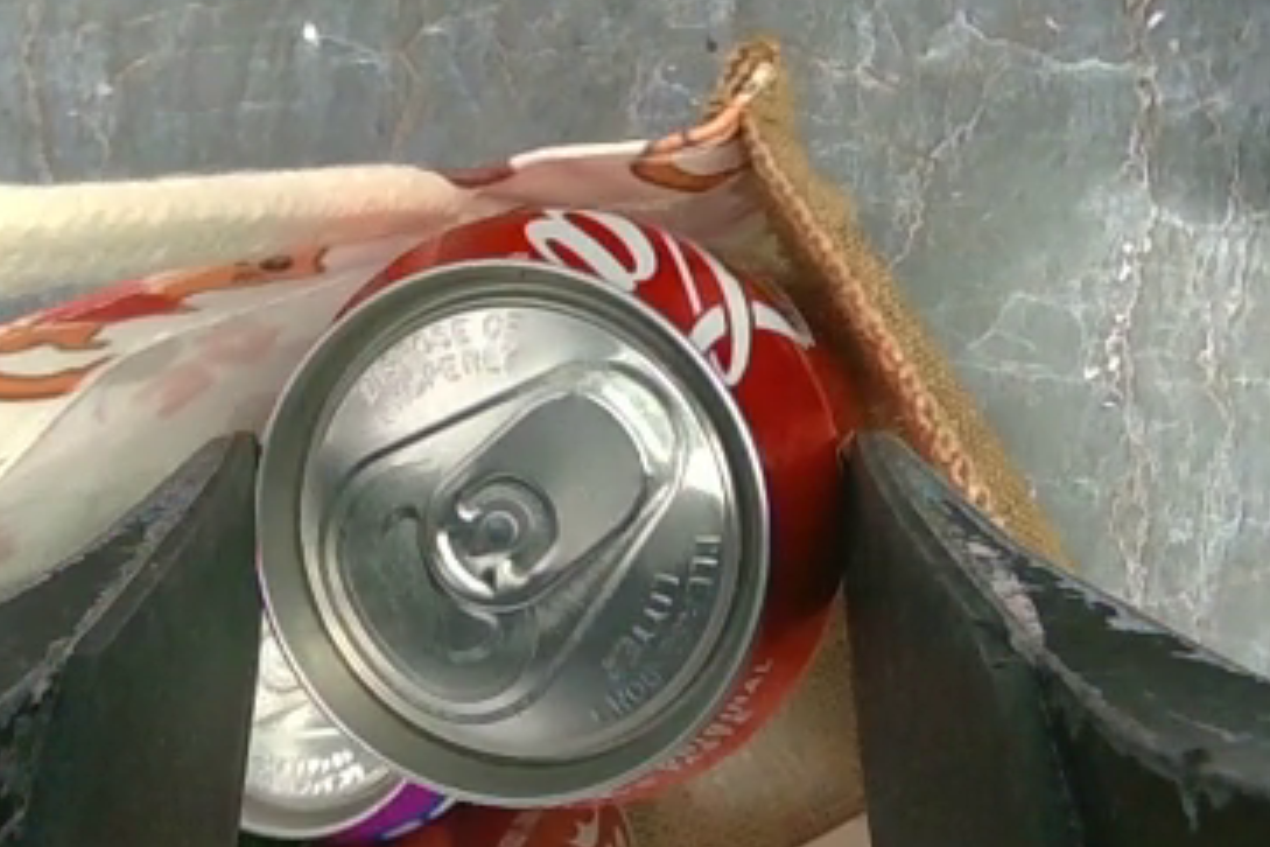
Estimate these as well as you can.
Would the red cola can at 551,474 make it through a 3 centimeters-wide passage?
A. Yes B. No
B

